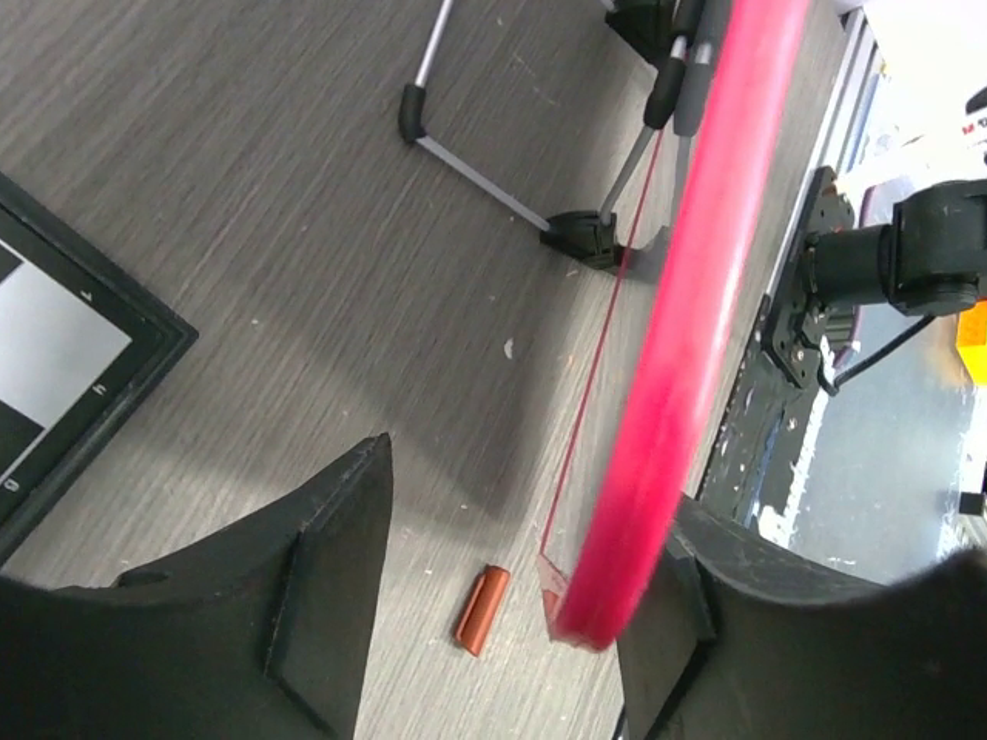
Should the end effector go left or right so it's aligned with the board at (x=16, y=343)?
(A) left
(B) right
(A)
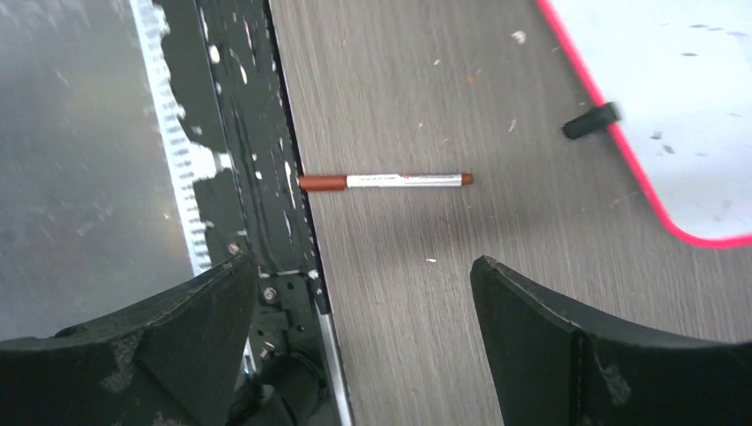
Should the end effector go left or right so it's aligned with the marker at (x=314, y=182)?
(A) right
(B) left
(B)
